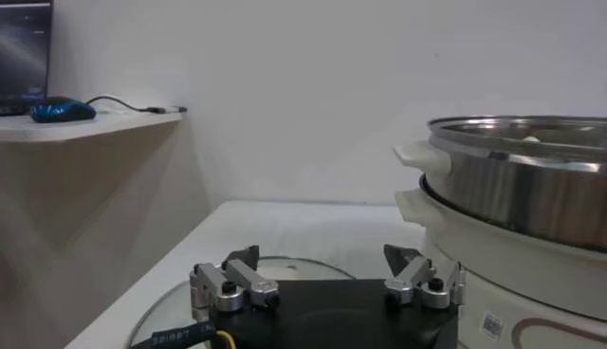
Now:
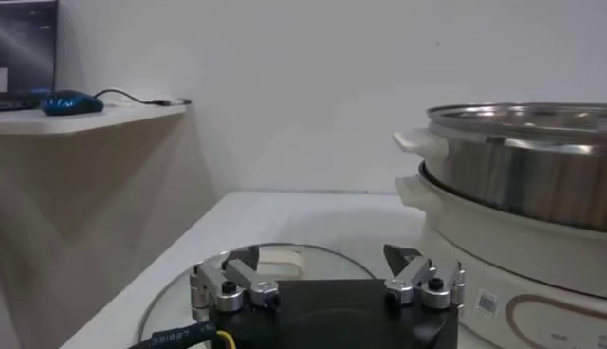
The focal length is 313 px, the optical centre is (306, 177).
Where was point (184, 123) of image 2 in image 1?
[179, 131]
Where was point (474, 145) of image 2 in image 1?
[477, 160]
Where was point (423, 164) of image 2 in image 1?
[424, 178]
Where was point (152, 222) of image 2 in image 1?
[144, 231]
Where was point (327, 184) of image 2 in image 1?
[324, 194]
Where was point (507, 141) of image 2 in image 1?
[511, 157]
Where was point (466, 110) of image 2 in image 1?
[467, 122]
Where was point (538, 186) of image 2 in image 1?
[544, 204]
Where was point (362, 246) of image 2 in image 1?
[360, 259]
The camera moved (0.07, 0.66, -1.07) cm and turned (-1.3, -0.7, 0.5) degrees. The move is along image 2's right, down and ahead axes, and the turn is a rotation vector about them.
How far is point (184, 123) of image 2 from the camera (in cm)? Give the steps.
In image 1: (179, 131)
Lens distortion: small
Corrected for the turn = (179, 131) rotated by (1.3, 0.7, -0.5) degrees = (183, 125)
Parallax in y = 125 − 123 = 2 px, too small to triangulate
Depth ≈ 73.7 cm
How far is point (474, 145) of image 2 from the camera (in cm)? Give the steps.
In image 1: (477, 160)
Lens distortion: small
Corrected for the turn = (477, 160) rotated by (1.3, 0.7, -0.5) degrees = (482, 151)
Parallax in x = 482 − 474 = 8 px, too small to triangulate
Depth ≈ 27.5 cm
